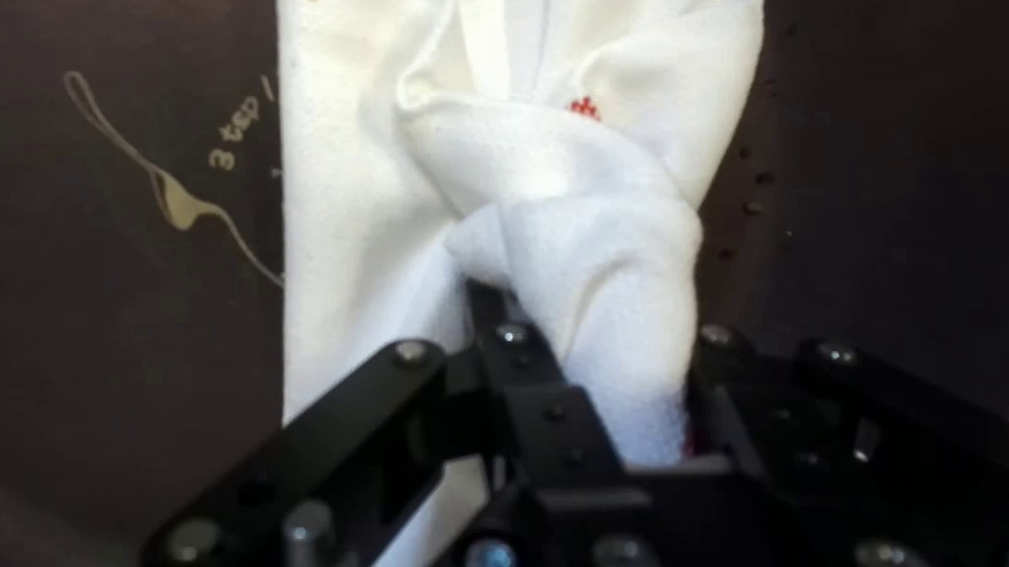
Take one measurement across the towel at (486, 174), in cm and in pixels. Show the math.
Real span ≈ 9.5 cm
Edge pixels: (283, 174), (713, 174)
Apparent span = 713 - 283 = 430 px
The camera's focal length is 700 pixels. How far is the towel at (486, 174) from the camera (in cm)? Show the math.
Distance from the camera = focal length * real span / apparent span = 700 * 9.5 / 430 = 15.5 cm
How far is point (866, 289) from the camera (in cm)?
17.8
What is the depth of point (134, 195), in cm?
16.6
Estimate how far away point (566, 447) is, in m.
0.092
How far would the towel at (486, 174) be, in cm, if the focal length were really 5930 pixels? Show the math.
Distance from the camera = focal length * real span / apparent span = 5930 * 9.5 / 430 = 131.0 cm
